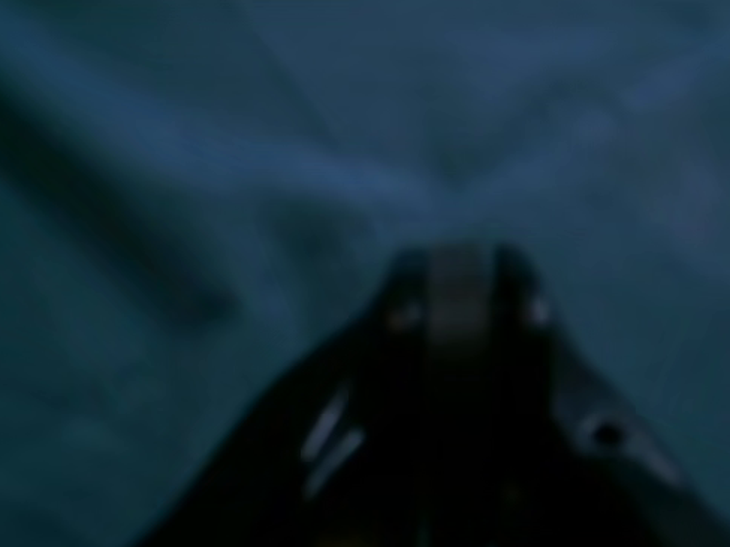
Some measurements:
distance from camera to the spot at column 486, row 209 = 29.5 cm
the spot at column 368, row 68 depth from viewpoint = 33.1 cm
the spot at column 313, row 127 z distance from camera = 32.3 cm
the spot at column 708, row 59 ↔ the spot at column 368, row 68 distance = 12.9 cm
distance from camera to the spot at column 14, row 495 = 28.4 cm
